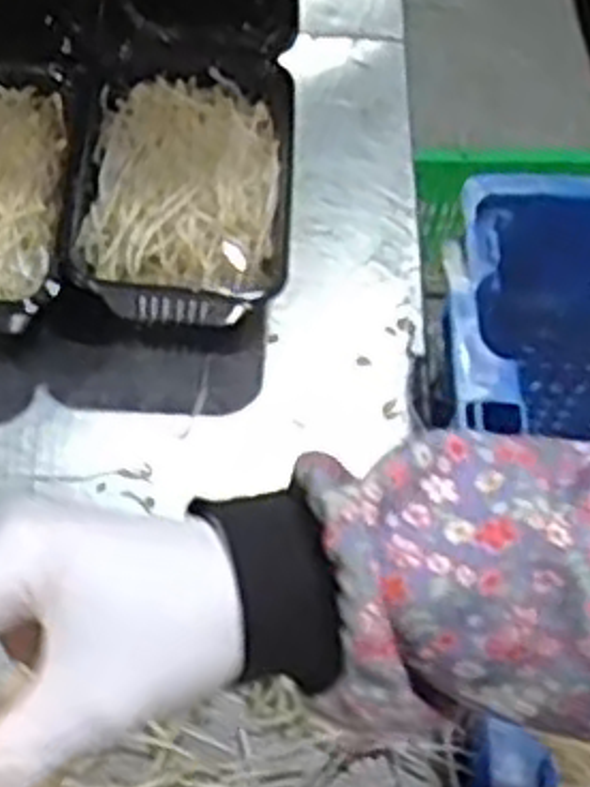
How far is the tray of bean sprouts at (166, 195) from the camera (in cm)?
70.8
